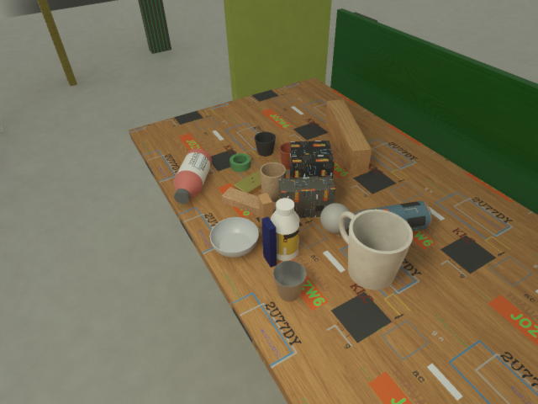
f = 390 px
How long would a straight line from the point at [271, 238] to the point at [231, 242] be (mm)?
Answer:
116
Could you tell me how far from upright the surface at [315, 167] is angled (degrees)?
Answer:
0
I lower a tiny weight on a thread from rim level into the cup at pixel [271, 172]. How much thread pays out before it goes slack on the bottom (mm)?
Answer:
69
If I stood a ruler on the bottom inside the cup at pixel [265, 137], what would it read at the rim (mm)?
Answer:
34
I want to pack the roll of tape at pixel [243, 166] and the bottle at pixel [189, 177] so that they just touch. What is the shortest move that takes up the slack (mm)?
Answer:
41
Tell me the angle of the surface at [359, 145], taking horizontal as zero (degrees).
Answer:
0
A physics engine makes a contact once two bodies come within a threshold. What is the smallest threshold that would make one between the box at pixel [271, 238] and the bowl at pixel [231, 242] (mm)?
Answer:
15
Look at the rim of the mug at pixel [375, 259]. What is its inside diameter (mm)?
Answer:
86
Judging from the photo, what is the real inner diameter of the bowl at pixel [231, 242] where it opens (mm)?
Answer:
85
